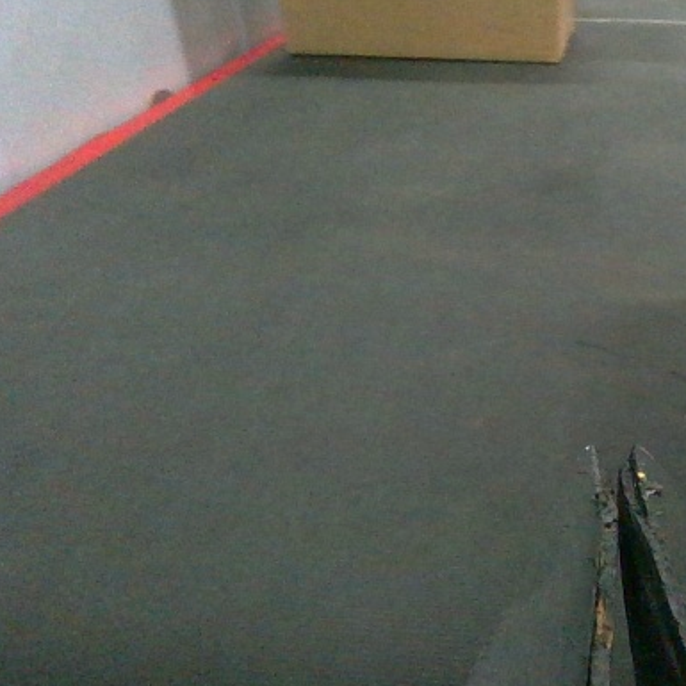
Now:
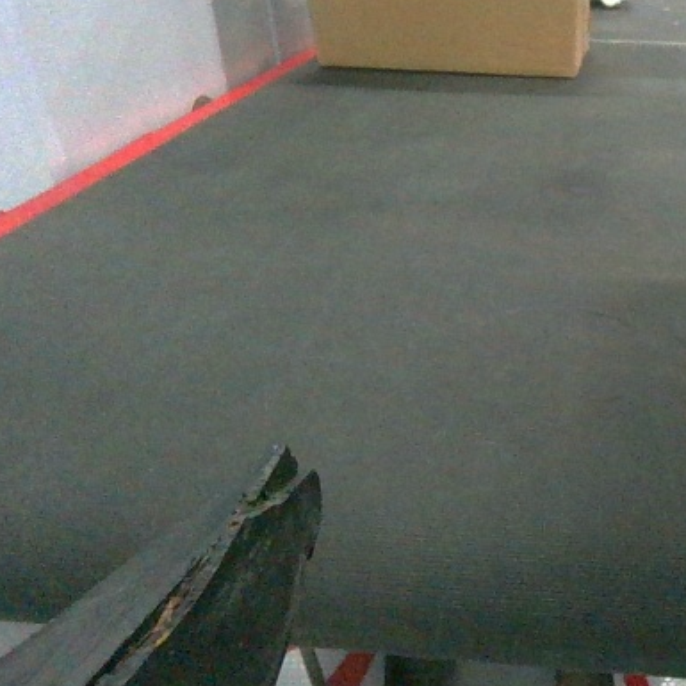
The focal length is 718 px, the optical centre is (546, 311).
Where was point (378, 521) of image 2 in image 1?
[338, 613]
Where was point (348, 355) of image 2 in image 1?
[308, 401]
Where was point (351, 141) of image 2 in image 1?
[320, 140]
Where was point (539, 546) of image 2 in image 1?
hidden
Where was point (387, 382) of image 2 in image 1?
[351, 434]
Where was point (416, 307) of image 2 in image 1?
[385, 339]
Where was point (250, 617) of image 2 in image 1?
on the gripper
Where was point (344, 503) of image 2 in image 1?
[299, 591]
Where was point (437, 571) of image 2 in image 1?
[405, 674]
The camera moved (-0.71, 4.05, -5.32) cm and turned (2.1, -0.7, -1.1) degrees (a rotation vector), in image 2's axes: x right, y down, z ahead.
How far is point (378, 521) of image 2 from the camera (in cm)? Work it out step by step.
In image 1: (338, 613)
Lens distortion: small
Without the rotation = (338, 613) rotated by (-2.1, 0.7, 1.1) degrees = (338, 639)
Shift in y = 639 − 521 = 118 px
Pixels from centre = 639 − 311 = 328 px
Depth = (focal length × move down − pixels from centre × move ahead) ÷ shift = (718 × 4.05 − 328 × (-5.32)) ÷ 118 = (2907.9 − (-1744.96)) ÷ 118 = 4652.86 ÷ 118 = 39.4 cm
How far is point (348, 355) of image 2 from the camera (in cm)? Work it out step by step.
In image 1: (308, 401)
Lens distortion: small
Without the rotation = (308, 401) rotated by (-2.1, 0.7, 1.1) degrees = (315, 423)
Shift in y = 423 − 355 = 68 px
Pixels from centre = 423 − 311 = 112 px
Depth = (focal length × move down − pixels from centre × move ahead) ÷ shift = (718 × 4.05 − 112 × (-5.32)) ÷ 68 = (2907.9 − (-595.84)) ÷ 68 = 3503.74 ÷ 68 = 51.5 cm
